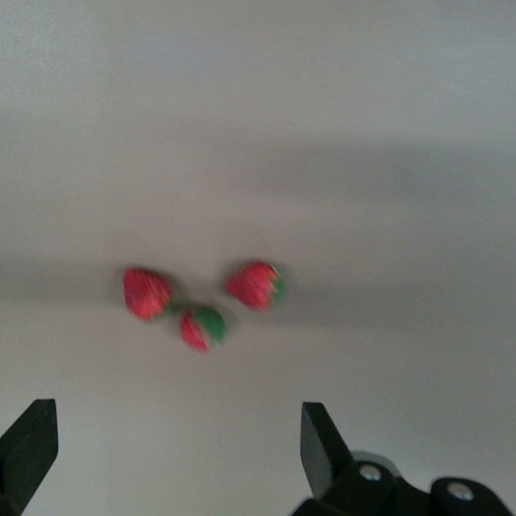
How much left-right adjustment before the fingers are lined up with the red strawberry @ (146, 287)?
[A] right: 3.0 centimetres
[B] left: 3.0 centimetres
B

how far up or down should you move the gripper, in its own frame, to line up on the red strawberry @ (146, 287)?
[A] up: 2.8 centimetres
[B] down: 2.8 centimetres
A

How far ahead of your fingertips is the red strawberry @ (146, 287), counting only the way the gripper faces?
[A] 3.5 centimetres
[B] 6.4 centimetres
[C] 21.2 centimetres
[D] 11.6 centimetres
D

